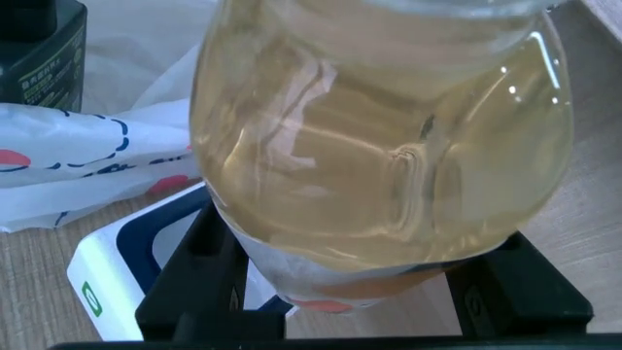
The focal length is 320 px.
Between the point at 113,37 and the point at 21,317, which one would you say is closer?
the point at 21,317

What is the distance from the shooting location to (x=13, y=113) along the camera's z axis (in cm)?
11.5

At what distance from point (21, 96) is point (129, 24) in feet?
0.51

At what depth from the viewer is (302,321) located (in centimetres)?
22.5

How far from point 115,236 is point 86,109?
117 millimetres

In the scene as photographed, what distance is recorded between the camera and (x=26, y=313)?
0.15 m

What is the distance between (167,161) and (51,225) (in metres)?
0.07

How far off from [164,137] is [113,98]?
9.7cm

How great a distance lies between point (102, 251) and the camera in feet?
0.42

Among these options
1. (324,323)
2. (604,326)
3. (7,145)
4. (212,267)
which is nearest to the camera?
(212,267)

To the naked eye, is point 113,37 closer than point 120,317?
No

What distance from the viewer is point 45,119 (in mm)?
121

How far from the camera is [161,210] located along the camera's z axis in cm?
15.3

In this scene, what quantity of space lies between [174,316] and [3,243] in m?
0.15

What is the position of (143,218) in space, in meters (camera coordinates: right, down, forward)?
(-0.077, 0.021, 0.146)

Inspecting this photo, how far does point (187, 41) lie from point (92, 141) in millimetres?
186

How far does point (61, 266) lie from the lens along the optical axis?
0.16m

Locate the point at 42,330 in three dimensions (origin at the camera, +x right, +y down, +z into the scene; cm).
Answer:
(-12.6, 7.3, 14.7)

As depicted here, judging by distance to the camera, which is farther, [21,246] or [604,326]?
[604,326]

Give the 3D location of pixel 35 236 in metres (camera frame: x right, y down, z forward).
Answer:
(-0.141, 0.032, 0.161)

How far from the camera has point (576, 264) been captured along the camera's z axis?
0.31m

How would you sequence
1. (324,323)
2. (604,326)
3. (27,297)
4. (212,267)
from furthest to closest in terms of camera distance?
(604,326) → (324,323) → (27,297) → (212,267)

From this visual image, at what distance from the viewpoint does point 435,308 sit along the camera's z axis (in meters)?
0.31
